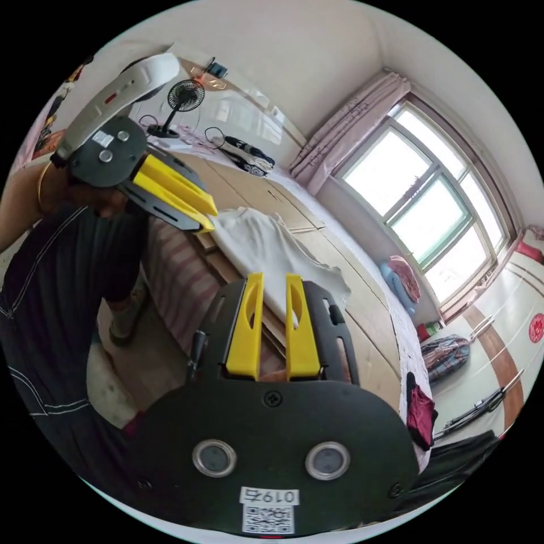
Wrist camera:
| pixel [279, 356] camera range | 28.4 cm. |
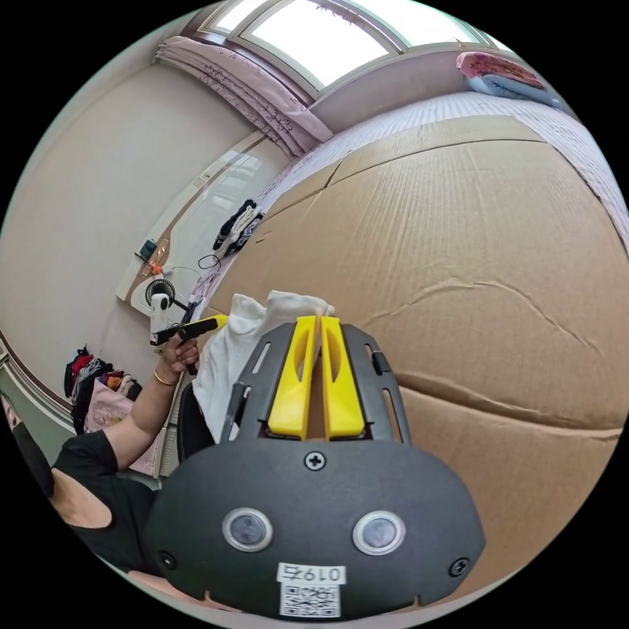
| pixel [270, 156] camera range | 161.8 cm. |
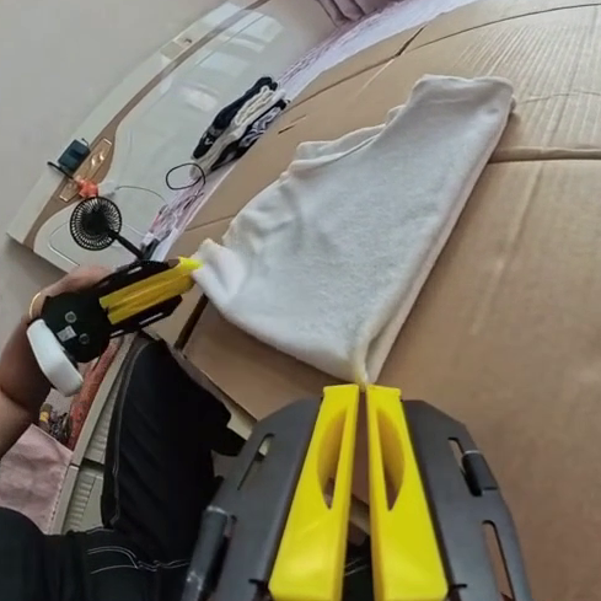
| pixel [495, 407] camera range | 15.7 cm. |
